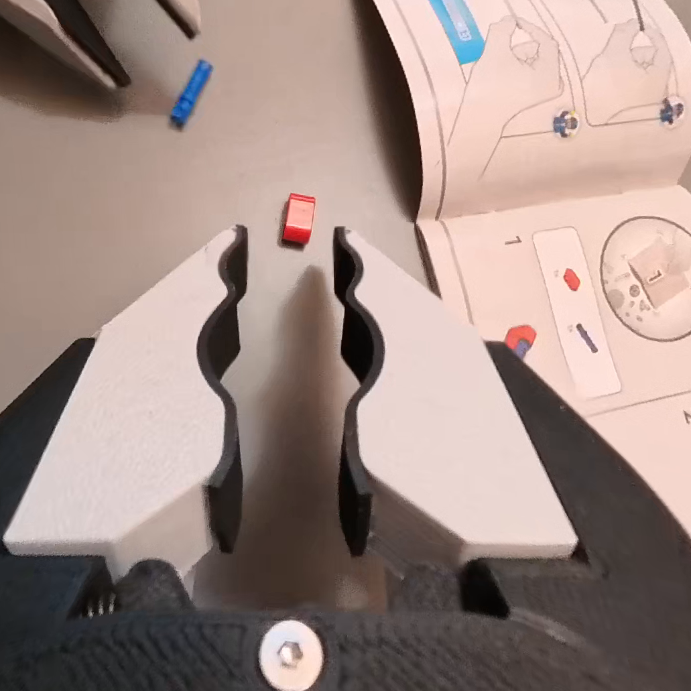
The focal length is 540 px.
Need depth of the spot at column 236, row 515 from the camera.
84 millimetres
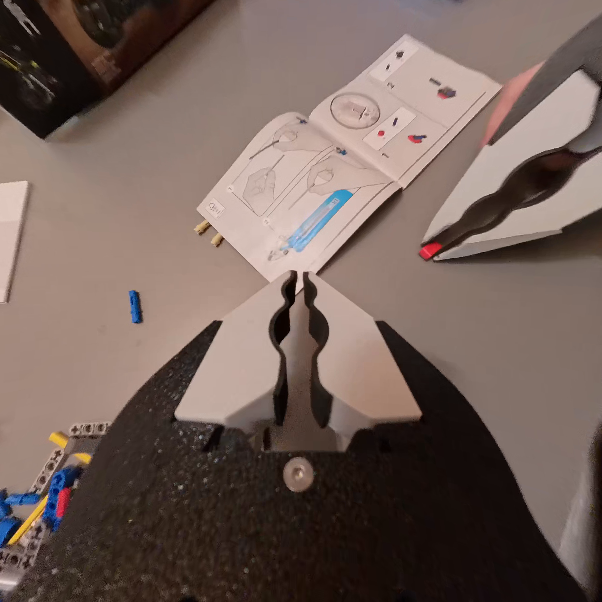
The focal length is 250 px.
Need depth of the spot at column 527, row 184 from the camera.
197 millimetres
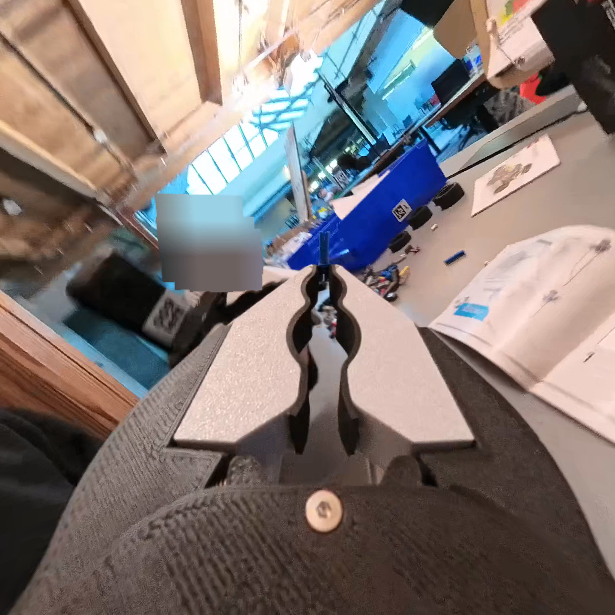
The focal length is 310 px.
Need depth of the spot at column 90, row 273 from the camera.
218 millimetres
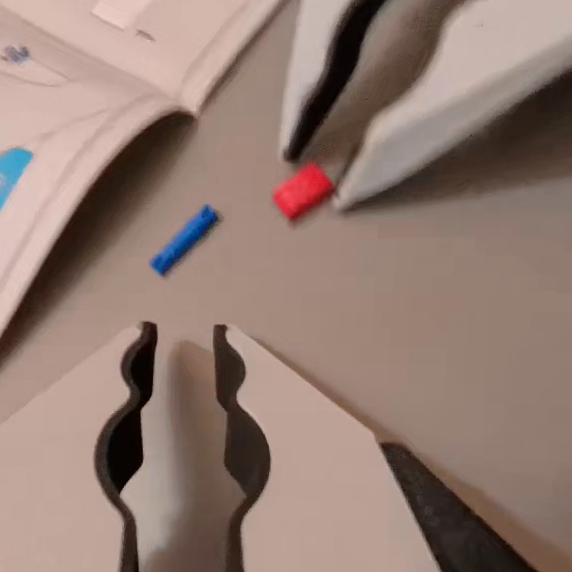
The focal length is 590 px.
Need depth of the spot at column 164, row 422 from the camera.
152 millimetres
